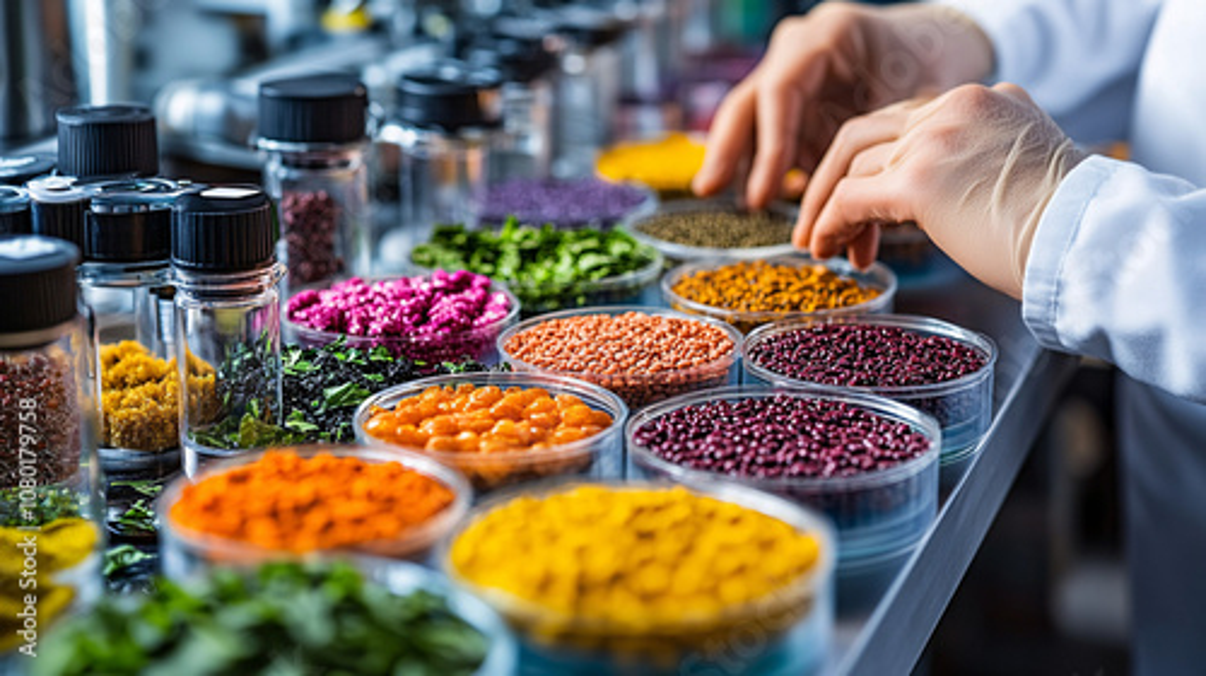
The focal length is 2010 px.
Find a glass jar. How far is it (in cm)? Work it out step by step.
Position in the image: (133, 324)
Edge pixels: (126, 182), (141, 476)
Apparent size = √((141 - 126)² + (476 - 182)²) = 294 px
Physical size ≈ 9.0 cm
Depth = focal length · physical size / apparent size = 2010 · 9.0 / 294 = 61.5 cm
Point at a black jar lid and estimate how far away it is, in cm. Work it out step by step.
Position in the image: (314, 109)
Edge pixels: (259, 114), (367, 107)
Apparent size = √((367 - 259)² + (114 - 107)²) = 108 px
Physical size ≈ 3.9 cm
Depth = focal length · physical size / apparent size = 2010 · 3.9 / 108 = 72.6 cm
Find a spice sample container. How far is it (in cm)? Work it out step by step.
Position in the image: (804, 457)
Edge pixels: (633, 416), (937, 491)
Apparent size = √((937 - 633)² + (491 - 416)²) = 313 px
Physical size ≈ 9.0 cm
Depth = focal length · physical size / apparent size = 2010 · 9.0 / 313 = 57.8 cm
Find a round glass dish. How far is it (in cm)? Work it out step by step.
Position in the image: (840, 496)
Edge pixels: (628, 423), (937, 503)
Apparent size = √((937 - 628)² + (503 - 423)²) = 319 px
Physical size ≈ 8.9 cm
Depth = focal length · physical size / apparent size = 2010 · 8.9 / 319 = 56.1 cm
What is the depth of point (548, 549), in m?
0.49
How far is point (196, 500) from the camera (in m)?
0.51
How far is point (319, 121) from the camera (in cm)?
72.1
